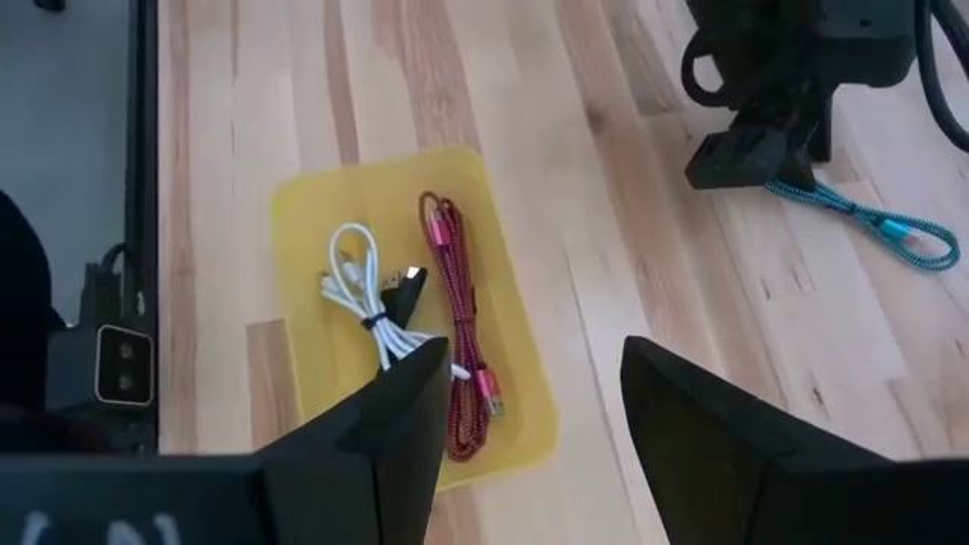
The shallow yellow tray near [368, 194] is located 28.0cm from the end effector's fingertips.
